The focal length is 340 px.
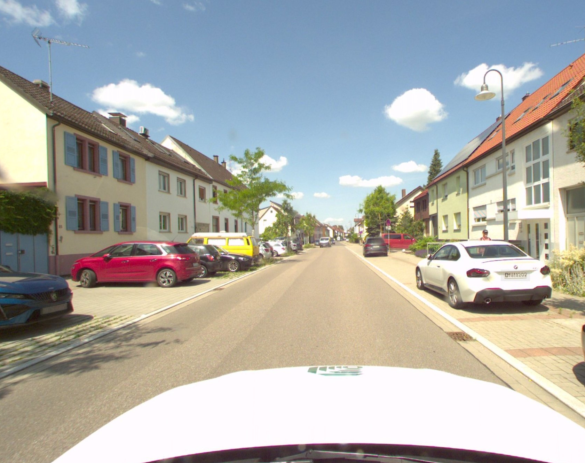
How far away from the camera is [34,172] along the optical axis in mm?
15782

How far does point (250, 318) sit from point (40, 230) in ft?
41.6

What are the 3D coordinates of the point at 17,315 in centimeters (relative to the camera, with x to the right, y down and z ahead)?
(-450, 139, 615)

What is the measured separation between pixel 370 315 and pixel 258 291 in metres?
4.71

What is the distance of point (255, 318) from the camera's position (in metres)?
6.85

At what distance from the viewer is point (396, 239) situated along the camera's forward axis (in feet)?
119

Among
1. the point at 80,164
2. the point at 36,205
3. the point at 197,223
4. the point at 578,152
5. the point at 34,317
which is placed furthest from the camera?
the point at 197,223

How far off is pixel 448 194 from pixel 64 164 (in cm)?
2721

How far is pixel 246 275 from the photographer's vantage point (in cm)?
1604

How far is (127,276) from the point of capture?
488 inches

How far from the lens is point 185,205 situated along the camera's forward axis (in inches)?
1126

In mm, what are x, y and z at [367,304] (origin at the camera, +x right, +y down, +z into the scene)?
(1773, 1668, 7663)

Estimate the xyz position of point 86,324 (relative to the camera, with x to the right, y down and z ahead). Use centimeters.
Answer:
(-395, 179, 706)

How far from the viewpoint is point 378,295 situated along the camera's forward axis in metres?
8.81

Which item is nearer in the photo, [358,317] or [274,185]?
[358,317]

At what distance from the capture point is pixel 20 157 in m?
15.9

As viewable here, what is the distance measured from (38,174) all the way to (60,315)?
11.6 m

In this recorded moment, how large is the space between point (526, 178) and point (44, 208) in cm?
2260

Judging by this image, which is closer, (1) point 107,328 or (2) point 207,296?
(1) point 107,328

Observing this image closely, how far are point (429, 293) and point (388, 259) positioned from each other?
47.6 feet

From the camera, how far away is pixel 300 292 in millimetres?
9920

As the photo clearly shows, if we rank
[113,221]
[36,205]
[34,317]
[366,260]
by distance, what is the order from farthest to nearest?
[366,260], [113,221], [36,205], [34,317]

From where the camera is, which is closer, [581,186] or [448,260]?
[581,186]
